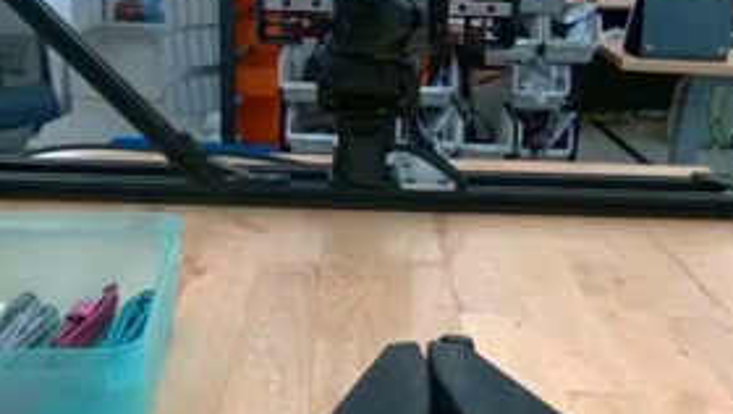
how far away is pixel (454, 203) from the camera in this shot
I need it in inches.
31.2in.
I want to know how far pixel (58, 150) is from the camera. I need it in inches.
36.4in.
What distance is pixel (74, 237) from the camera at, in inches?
22.6in.
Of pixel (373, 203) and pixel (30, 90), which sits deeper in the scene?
Pixel (30, 90).
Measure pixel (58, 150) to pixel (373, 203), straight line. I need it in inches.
14.9in.
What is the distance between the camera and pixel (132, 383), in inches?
15.6in.
